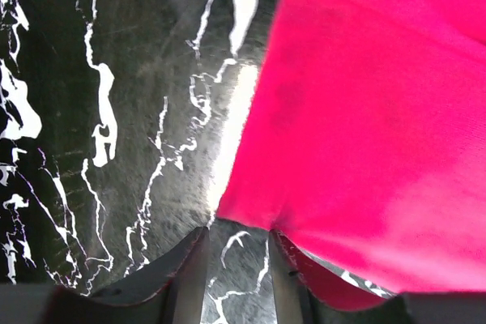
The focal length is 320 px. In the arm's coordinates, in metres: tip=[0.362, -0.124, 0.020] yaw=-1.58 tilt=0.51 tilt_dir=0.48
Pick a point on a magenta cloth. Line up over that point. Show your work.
Magenta cloth: at (368, 158)
Where the gripper would land: (244, 228)
Gap right in the image ≈ 0.052 m
Gap up in the image ≈ 0.042 m
Image right, in the arm's axes = (cos(yaw), sin(yaw)) = (cos(-1.58), sin(-1.58)) = (-0.009, -1.000)
Image up, in the arm's axes = (-sin(yaw), cos(yaw)) = (1.000, -0.009)
Move = gap right × image right + gap up × image up = 0.052 × (-0.009, -1.000) + 0.042 × (1.000, -0.009) = (0.042, -0.052) m
Target = tip + move = (0.362, -0.124) + (0.042, -0.052) = (0.404, -0.176) m
Distance to move = √(0.042² + (-0.052)²) = 0.067 m
Lined up before moving (within 0.02 m)? 0.067 ≥ 0.02, so no
